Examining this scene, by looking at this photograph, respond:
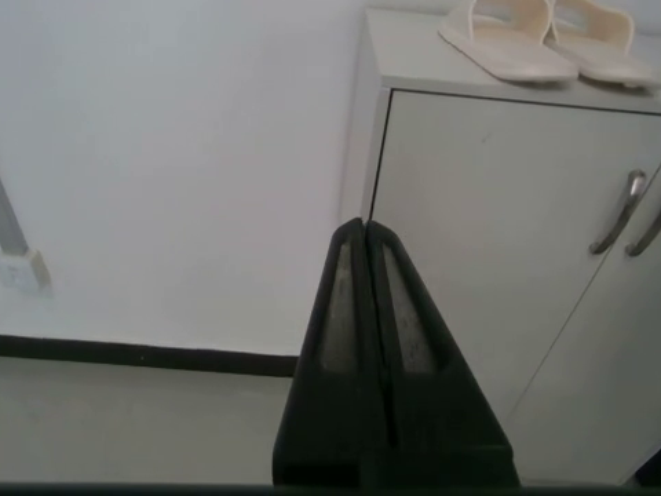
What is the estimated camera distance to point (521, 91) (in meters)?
0.341

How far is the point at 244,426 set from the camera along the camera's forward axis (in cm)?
84.8

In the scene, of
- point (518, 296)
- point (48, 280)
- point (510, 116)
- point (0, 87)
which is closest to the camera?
point (510, 116)

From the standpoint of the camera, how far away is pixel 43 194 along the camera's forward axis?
685 mm

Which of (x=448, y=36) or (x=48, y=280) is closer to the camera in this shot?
(x=448, y=36)

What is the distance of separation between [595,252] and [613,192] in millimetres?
63

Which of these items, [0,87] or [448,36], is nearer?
[448,36]

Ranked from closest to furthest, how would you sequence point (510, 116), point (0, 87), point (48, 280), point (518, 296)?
point (510, 116) → point (518, 296) → point (0, 87) → point (48, 280)

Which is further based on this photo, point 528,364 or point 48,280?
point 48,280

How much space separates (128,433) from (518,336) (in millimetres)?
708

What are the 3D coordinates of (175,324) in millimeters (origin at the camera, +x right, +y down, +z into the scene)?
(-297, 145, 846)

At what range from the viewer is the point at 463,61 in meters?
0.381

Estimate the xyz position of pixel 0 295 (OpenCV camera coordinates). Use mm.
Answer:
(-602, 87, 800)

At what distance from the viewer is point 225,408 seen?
86.5 centimetres

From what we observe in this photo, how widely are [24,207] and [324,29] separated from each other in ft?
1.765

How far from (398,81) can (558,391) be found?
463 mm

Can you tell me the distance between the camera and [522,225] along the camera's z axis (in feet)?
1.360

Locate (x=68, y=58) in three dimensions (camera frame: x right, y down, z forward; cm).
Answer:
(-34.3, -24.7, 57.6)

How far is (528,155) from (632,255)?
0.539 feet

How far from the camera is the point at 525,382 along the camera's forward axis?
1.851ft

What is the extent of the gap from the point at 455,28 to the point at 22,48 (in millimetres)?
538

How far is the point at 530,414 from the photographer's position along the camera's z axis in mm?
611

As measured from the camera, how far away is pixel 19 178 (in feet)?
2.196
